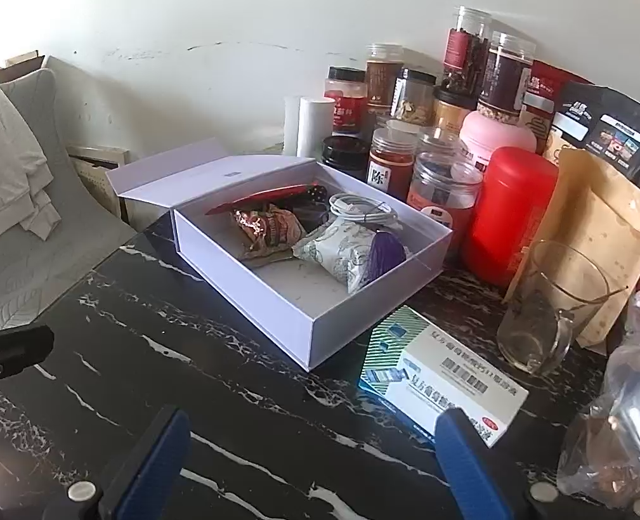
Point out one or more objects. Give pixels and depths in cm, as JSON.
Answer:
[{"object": "open white lidded gift box", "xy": [314, 273], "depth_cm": 43.0}]

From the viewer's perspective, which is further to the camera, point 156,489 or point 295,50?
point 295,50

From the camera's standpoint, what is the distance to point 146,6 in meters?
0.692

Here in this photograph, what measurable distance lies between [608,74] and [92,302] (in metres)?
0.781

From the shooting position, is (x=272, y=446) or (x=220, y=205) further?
(x=220, y=205)

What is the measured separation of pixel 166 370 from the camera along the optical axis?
313mm

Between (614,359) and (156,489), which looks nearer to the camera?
(156,489)

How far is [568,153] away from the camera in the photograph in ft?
1.066

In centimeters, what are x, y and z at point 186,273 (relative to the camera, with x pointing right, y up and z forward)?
(-15.0, -1.3, 41.9)

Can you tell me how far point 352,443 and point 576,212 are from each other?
33.2 centimetres

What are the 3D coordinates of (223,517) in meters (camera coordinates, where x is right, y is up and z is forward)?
(-0.066, -0.173, 0.217)

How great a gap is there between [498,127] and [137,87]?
2.645 feet

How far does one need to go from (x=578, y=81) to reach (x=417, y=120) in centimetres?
27.0

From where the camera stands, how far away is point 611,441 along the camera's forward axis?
20.7 centimetres

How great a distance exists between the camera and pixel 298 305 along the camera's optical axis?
15.25 inches

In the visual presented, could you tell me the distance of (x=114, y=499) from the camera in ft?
0.203

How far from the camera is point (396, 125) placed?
541 mm

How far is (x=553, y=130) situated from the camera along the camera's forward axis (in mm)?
448
